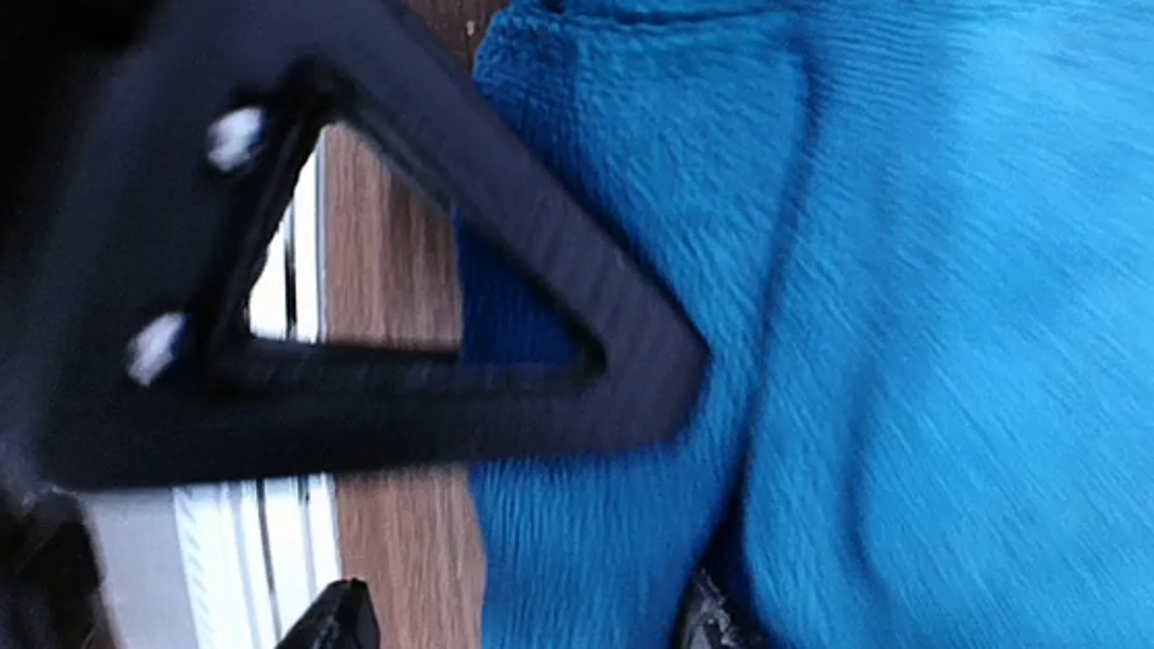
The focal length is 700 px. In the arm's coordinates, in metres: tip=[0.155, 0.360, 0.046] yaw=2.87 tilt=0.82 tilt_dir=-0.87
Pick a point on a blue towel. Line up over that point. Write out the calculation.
Blue towel: at (886, 182)
Going straight down, the gripper lands at: (520, 615)
Gap right in the picture ≈ 0.042 m
Gap up in the picture ≈ 0.061 m
Picture right, in the arm's axes = (cos(yaw), sin(yaw)) = (cos(2.87), sin(2.87)) = (-0.963, 0.268)
Picture up, in the arm's axes = (-sin(yaw), cos(yaw)) = (-0.268, -0.963)
Move = gap right × picture right + gap up × picture up = 0.042 × (-0.963, 0.268) + 0.061 × (-0.268, -0.963) = (-0.057, -0.047) m
Goal = tip + move = (0.155, 0.360) + (-0.057, -0.047) = (0.098, 0.313) m
Distance to move = √((-0.057)² + (-0.047)²) = 0.074 m
Lined up already (within 0.02 m)? 0.074 ≥ 0.02, so no
